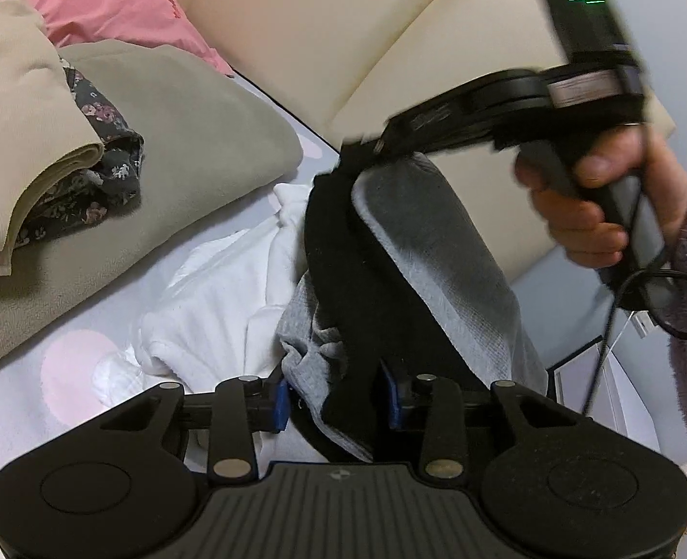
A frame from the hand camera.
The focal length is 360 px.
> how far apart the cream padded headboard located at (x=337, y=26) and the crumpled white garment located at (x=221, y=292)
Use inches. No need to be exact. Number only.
24
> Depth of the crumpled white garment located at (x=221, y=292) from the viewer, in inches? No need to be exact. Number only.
7
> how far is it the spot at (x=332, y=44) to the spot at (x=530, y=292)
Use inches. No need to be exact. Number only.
27
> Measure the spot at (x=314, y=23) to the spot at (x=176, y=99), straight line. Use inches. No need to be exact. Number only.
16
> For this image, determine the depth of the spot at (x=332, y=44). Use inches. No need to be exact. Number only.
23
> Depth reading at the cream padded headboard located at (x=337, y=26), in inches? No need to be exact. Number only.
22
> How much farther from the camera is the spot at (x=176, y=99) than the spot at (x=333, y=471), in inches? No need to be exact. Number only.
11
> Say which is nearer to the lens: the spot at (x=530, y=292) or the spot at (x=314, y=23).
spot at (x=314, y=23)
